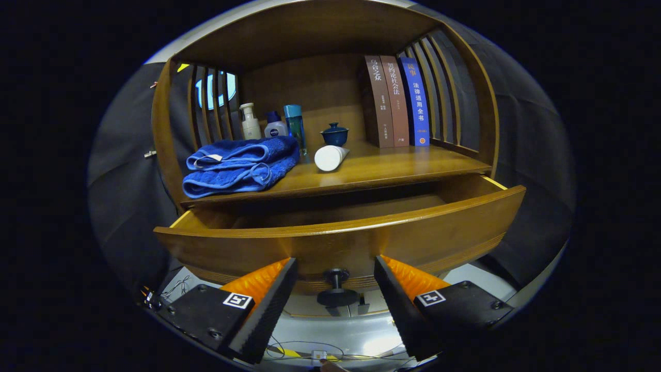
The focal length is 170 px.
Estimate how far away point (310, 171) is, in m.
0.262
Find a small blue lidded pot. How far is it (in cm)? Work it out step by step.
Pixel: (335, 134)
Edges: (321, 132), (347, 135)
Apparent size = sqrt((347 - 321)^2 + (135 - 132)^2) = 26 px
True size ≈ 6.3 cm
Depth = focal length * true size / apparent size = 170 * 6.3 / 26 = 41.2 cm
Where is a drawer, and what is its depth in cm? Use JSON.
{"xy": [361, 243], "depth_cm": 13.1}
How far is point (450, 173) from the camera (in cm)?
19.0
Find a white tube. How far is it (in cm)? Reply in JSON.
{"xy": [330, 158], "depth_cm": 23.2}
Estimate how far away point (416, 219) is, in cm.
12.3
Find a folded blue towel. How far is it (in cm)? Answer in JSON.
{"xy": [239, 165], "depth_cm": 20.4}
